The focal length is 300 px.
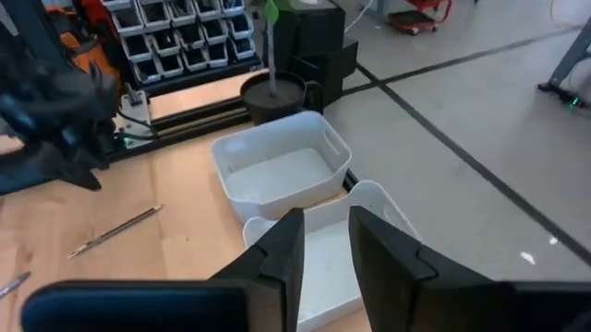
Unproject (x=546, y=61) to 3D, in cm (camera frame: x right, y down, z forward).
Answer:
(201.6, -85.9, 238.8)

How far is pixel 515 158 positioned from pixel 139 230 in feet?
6.340

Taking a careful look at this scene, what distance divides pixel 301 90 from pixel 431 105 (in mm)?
1756

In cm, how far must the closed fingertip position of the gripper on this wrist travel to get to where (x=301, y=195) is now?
33.6

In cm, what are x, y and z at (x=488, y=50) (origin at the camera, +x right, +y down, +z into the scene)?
(165.1, -100.8, 253.8)

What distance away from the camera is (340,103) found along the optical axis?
6.728 feet

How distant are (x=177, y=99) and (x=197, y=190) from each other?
0.276 metres

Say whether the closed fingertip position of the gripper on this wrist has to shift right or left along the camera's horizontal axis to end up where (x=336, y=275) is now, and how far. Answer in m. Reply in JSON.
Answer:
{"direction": "right", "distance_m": 0.044}

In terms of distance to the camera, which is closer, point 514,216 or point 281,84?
point 281,84

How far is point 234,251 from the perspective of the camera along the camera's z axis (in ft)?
1.425

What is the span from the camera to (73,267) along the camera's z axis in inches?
16.60

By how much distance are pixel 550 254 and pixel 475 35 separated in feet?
7.239

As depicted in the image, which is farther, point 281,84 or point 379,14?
point 379,14

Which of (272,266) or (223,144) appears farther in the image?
(223,144)

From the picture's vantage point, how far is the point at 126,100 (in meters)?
0.648

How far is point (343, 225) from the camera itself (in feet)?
1.486

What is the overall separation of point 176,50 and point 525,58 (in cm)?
271.6

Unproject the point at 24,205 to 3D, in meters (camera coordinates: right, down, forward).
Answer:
(-0.460, 0.064, 0.500)

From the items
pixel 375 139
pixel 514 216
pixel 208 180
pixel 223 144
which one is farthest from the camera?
pixel 375 139

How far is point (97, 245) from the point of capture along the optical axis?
445 mm

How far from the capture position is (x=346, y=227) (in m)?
0.451

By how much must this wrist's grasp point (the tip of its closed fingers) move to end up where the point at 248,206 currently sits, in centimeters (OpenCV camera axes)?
(-7.5, 3.4, 29.8)

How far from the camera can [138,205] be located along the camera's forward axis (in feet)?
1.621

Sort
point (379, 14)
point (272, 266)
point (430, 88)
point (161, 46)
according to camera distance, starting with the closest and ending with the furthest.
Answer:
point (272, 266) → point (161, 46) → point (430, 88) → point (379, 14)

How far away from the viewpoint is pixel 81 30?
6.070 ft

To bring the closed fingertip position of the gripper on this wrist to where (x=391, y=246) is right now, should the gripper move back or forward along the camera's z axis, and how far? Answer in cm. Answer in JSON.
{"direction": "back", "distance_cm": 3.6}

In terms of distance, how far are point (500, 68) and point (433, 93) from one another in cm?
71.7
